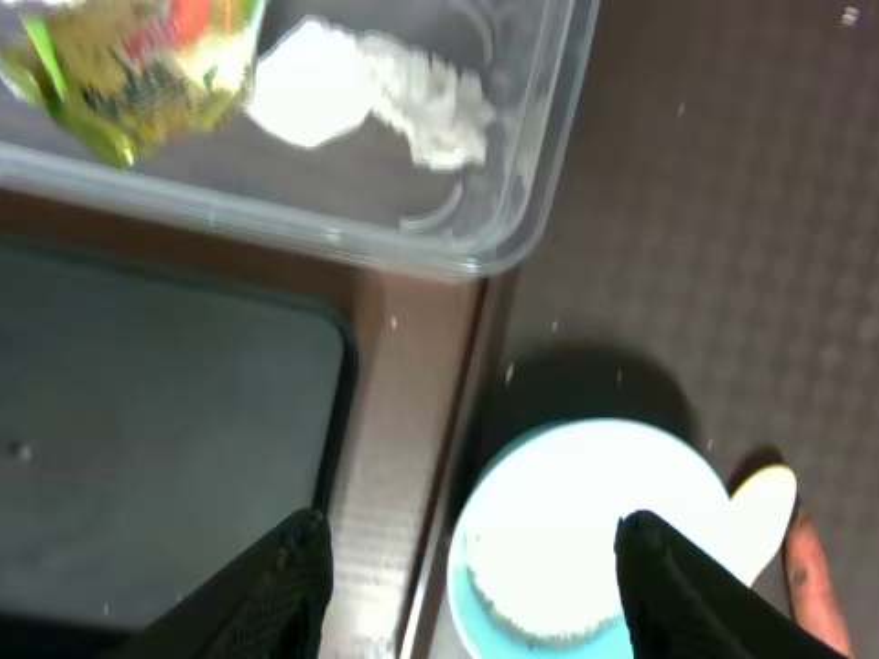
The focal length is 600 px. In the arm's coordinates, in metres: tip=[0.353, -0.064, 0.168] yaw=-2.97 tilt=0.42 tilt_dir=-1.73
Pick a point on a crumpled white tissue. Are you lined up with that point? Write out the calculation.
Crumpled white tissue: at (361, 92)
Going straight down, the gripper lands at: (412, 380)
Gap right in the image ≈ -0.021 m
Gap up in the image ≈ 0.117 m
Image right, in the arm's axes = (cos(yaw), sin(yaw)) = (cos(-2.97), sin(-2.97)) = (-0.985, -0.171)
Image up, in the arm's axes = (-sin(yaw), cos(yaw)) = (0.171, -0.985)
Move = gap right × image right + gap up × image up = -0.021 × (-0.985, -0.171) + 0.117 × (0.171, -0.985) = (0.041, -0.112) m
Goal = tip + move = (0.353, -0.064) + (0.041, -0.112) = (0.394, -0.176) m
Distance to move = √(0.041² + (-0.112)²) = 0.119 m
Lined up (within 0.02 m)? 0.119 ≥ 0.02, so no
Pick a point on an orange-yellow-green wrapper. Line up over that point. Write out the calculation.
Orange-yellow-green wrapper: at (129, 66)
Going straight down, the gripper lands at: (412, 380)
Gap right in the image ≈ -0.097 m
Gap up in the image ≈ 0.113 m
Image right, in the arm's axes = (cos(yaw), sin(yaw)) = (cos(-2.97), sin(-2.97)) = (-0.985, -0.171)
Image up, in the arm's axes = (-sin(yaw), cos(yaw)) = (0.171, -0.985)
Move = gap right × image right + gap up × image up = -0.097 × (-0.985, -0.171) + 0.113 × (0.171, -0.985) = (0.115, -0.095) m
Goal = tip + move = (0.353, -0.064) + (0.115, -0.095) = (0.468, -0.159) m
Distance to move = √(0.115² + (-0.095)²) = 0.149 m
Lined up to begin with (within 0.02 m)? 0.149 ≥ 0.02, so no
